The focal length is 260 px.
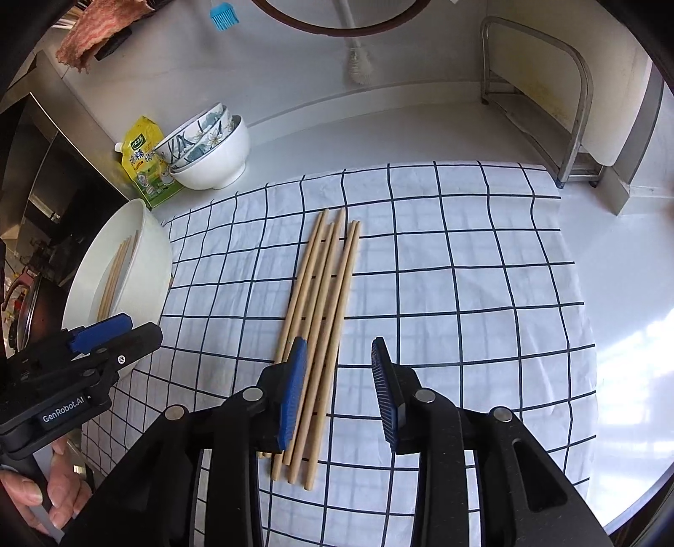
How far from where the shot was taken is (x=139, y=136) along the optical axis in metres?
0.316

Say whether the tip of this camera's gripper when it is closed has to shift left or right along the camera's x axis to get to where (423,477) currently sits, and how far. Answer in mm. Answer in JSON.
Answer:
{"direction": "right", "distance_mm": 19}

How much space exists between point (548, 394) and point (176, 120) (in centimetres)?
60.3

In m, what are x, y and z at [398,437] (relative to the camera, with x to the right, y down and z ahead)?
(0.018, 0.044, 0.065)

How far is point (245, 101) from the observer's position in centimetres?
31.7

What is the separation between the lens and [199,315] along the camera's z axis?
253 millimetres

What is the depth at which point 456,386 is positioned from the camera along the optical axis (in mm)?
161

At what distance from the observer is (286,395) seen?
0.262 ft

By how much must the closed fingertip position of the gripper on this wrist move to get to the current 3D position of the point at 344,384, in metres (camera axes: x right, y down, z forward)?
(0.004, 0.037, 0.056)

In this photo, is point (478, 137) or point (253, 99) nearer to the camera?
point (478, 137)

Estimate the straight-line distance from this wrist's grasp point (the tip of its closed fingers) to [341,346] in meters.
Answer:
0.070

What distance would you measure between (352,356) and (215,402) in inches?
5.37

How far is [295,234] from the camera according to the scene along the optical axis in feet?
0.858

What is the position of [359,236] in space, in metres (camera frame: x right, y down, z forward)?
(0.020, -0.047, 0.239)

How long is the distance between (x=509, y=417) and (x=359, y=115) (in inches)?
16.72

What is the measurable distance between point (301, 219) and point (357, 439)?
8.53 inches

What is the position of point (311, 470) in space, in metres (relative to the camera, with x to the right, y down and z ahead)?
(-0.020, 0.137, 0.158)

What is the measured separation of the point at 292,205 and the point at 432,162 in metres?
0.156

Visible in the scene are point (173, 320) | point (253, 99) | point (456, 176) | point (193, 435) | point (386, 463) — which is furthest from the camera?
point (253, 99)

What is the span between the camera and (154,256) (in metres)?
0.253

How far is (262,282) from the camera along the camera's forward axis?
247 mm

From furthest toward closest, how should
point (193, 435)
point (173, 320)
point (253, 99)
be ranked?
1. point (253, 99)
2. point (173, 320)
3. point (193, 435)

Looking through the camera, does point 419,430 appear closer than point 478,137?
Yes

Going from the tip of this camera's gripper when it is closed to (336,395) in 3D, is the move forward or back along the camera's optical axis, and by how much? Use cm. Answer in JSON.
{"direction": "forward", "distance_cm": 5.4}

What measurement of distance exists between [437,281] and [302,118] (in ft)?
1.101

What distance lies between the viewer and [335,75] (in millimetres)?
292

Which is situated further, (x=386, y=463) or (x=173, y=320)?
(x=173, y=320)
